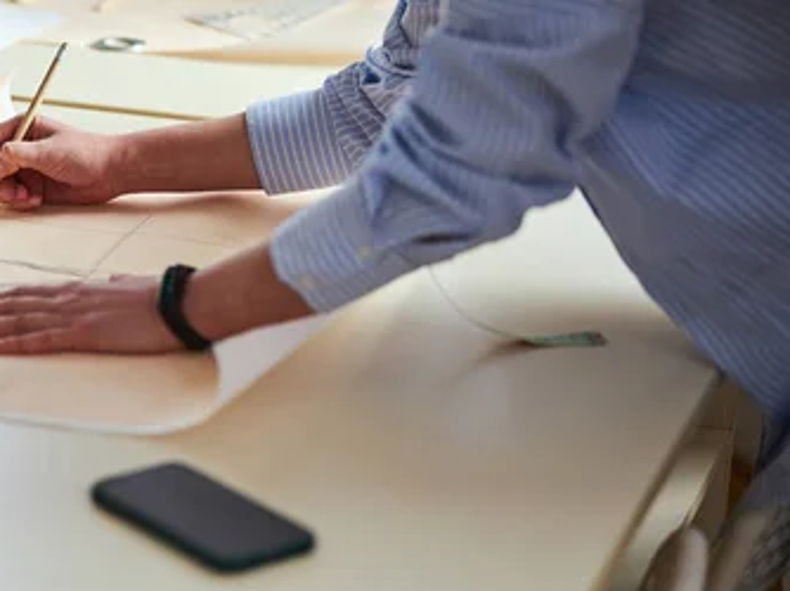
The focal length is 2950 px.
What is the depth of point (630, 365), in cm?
200.4
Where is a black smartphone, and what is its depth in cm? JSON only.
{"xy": [202, 518], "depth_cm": 175.1}
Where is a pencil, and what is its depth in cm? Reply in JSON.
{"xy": [22, 128], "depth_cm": 230.7}
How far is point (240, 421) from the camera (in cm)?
190.0
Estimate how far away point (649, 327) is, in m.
2.069
